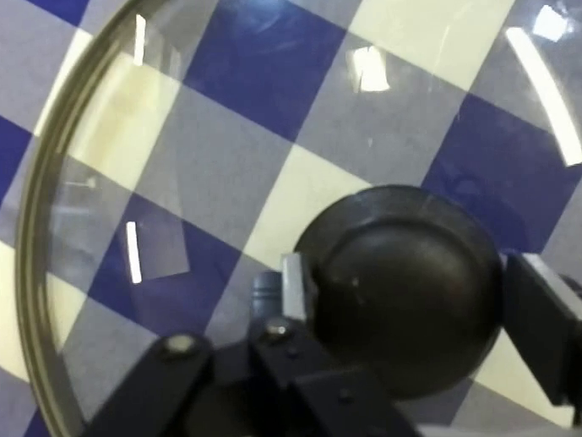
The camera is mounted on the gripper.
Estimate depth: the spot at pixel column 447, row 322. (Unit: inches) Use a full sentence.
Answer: The spot at pixel column 447, row 322 has a depth from the camera of 6.2 inches.
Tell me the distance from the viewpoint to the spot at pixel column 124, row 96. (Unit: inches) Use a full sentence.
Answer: The estimated depth of the spot at pixel column 124, row 96 from the camera is 8.5 inches.
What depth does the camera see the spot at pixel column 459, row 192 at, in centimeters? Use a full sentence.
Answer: In this image, the depth of the spot at pixel column 459, row 192 is roughly 20.2 centimeters.
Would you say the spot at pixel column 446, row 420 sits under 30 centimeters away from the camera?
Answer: yes
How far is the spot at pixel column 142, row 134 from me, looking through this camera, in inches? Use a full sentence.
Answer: Along the camera's viewing axis, the spot at pixel column 142, row 134 is 8.5 inches out.
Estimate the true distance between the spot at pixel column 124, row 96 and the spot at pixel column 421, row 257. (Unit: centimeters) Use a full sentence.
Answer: The real-world distance between the spot at pixel column 124, row 96 and the spot at pixel column 421, row 257 is approximately 12.0 centimeters.
